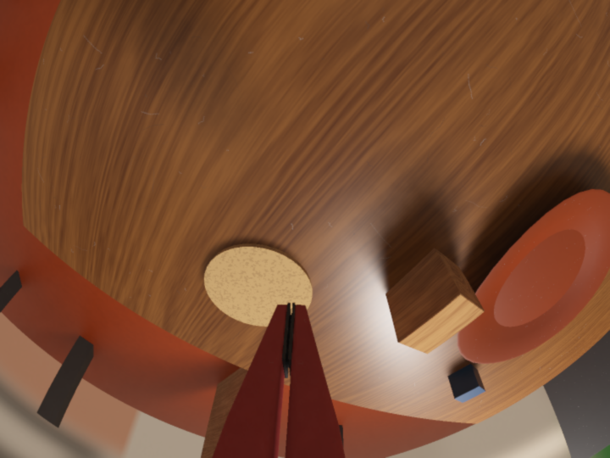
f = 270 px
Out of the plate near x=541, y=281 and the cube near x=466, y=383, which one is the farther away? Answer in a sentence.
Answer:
The more distant is the cube.
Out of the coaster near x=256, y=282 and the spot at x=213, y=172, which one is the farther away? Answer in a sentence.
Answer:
The more distant is the coaster near x=256, y=282.
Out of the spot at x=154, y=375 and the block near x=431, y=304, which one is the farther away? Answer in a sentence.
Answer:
The more distant is the spot at x=154, y=375.
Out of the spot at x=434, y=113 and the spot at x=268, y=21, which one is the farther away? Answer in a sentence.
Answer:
The more distant is the spot at x=434, y=113.
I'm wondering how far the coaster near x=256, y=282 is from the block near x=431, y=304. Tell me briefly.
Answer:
Around 5.1 inches, point to point.
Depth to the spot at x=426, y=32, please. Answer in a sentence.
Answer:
The camera is 4.4 inches from the spot at x=426, y=32.
